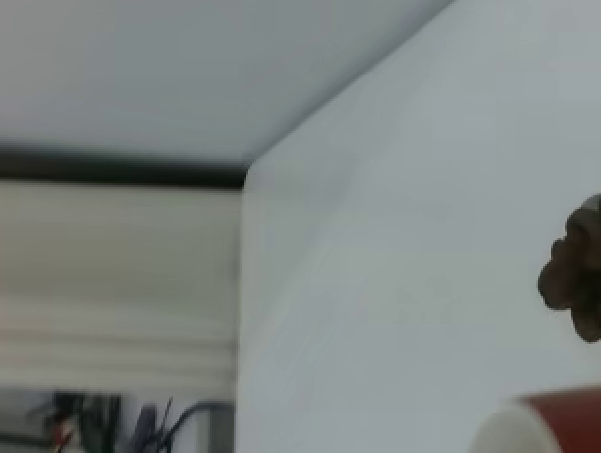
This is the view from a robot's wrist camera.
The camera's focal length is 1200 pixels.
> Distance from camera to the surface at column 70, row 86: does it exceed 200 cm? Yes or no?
No
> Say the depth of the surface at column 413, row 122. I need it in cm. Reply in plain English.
In this image, the depth of the surface at column 413, row 122 is roughly 64.7 cm.
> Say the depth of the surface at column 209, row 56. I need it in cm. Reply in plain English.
From where the picture was taken, the surface at column 209, row 56 is about 73.0 cm away.
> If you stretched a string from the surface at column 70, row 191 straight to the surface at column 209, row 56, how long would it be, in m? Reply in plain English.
The straight-line distance between the surface at column 70, row 191 and the surface at column 209, row 56 is 0.261 m.
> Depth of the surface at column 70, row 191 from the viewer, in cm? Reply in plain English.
The surface at column 70, row 191 is at a depth of 94.7 cm.
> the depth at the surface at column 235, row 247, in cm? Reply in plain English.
Along the camera's viewing axis, the surface at column 235, row 247 is 97.5 cm out.
